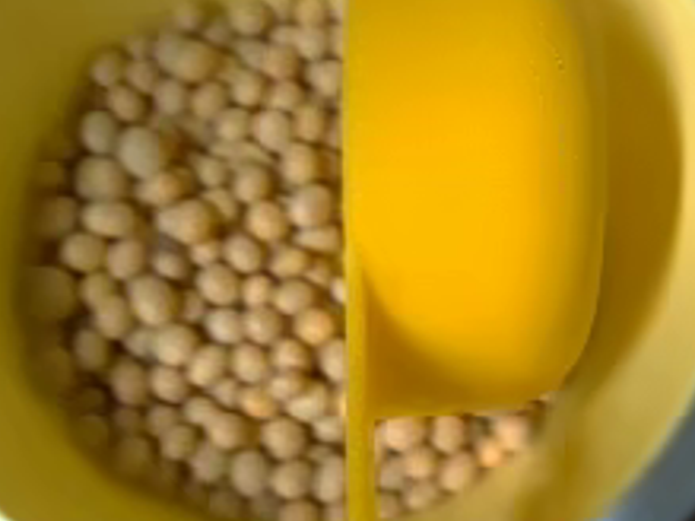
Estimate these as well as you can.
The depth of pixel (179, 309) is 16.7 cm.
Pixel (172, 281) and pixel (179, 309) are 0.5 cm apart.
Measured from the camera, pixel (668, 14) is 14.6 cm away.
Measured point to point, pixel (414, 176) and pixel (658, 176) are 5.2 cm apart.
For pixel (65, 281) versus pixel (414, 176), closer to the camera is pixel (414, 176).
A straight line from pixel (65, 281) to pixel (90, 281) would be 0.4 cm long.
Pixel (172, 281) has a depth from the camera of 16.9 cm.
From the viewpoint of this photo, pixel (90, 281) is 16.6 cm away.
